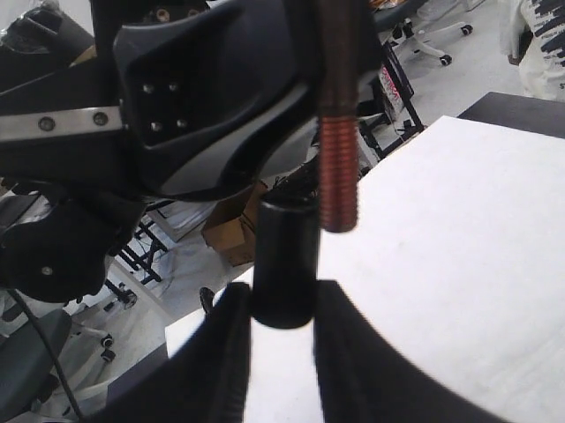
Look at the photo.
Which one's nearer, pixel [405, 238] or pixel [308, 309]?
A) pixel [405, 238]
B) pixel [308, 309]
Answer: B) pixel [308, 309]
Estimate the distance between the camera and pixel [294, 352].
A) 0.25 m
B) 0.52 m
C) 0.36 m
Answer: B) 0.52 m
Estimate depth: the black sleeve at [285, 258].
A) 0.18 m
B) 0.06 m
C) 0.11 m
Answer: C) 0.11 m
Which object, pixel [105, 327] or pixel [200, 166], has more distance to the camera?
A) pixel [200, 166]
B) pixel [105, 327]
Answer: B) pixel [105, 327]
I need to know which is nearer the camera, pixel [469, 269] or pixel [420, 94].
A) pixel [469, 269]
B) pixel [420, 94]
Answer: A) pixel [469, 269]
